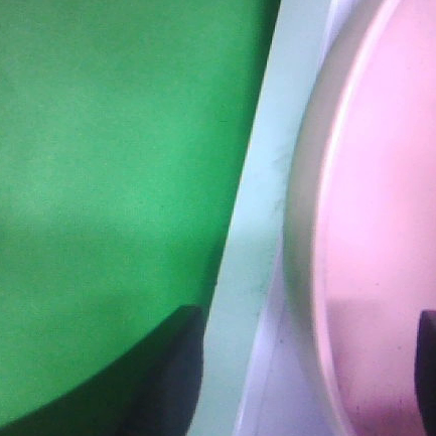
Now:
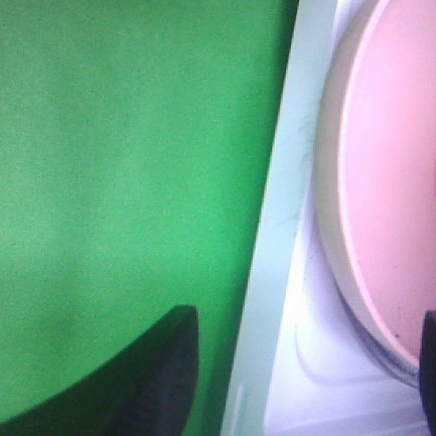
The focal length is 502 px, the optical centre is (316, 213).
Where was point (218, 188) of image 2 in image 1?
[161, 236]
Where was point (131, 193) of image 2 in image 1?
[25, 251]
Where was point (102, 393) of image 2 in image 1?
on the gripper
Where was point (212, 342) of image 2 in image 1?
out of view
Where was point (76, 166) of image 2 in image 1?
out of view
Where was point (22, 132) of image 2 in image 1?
out of view
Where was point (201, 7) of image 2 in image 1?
out of view
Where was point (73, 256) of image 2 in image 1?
out of view
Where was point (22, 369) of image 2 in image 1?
out of view
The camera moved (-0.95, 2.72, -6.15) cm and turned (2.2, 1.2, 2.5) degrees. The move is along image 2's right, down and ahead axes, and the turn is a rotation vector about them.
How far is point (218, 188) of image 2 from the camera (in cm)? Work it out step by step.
Same point in image 1: (161, 236)
Lens distortion: small
Corrected for the turn = (161, 236) rotated by (-2.2, -1.2, -2.5) degrees = (151, 263)
Disparity in y = 263 − 188 = 75 px
Pixels from centre = 263 − 213 = 50 px
Depth = (focal length × move down − pixels from centre × move ahead) ÷ disparity = (502 × 2.72 − 50 × (-6.15)) ÷ 75 = (1365.44 − (-307.5)) ÷ 75 = 1672.94 ÷ 75 = 22.3 cm
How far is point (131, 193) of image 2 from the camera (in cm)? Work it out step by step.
Same point in image 1: (25, 251)
Lens distortion: small
Corrected for the turn = (25, 251) rotated by (-2.2, -1.2, -2.5) degrees = (12, 284)
Disparity in x = 12 − 131 = -119 px
Pixels from centre = 12 − 316 = -304 px
Depth = (focal length × move right − pixels from centre × move ahead) ÷ disparity = (502 × (-0.95) − (-304) × (-6.15)) ÷ (-119) = (-476.9 − 1869.6) ÷ (-119) = -2346.5 ÷ (-119) = 19.7 cm
